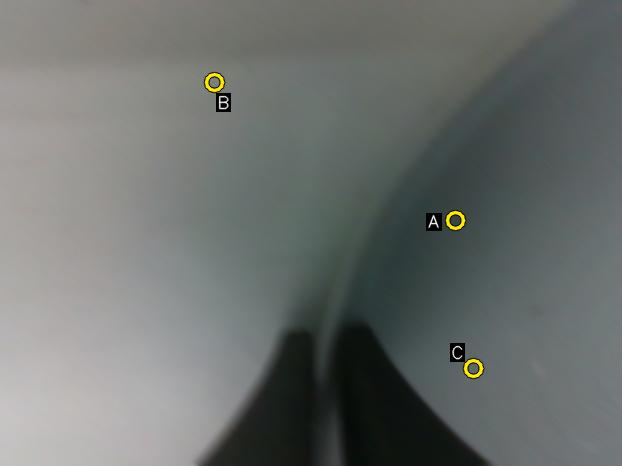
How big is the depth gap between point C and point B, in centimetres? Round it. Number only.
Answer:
3
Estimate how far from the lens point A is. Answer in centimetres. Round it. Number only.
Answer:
12
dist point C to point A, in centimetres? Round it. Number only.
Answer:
4
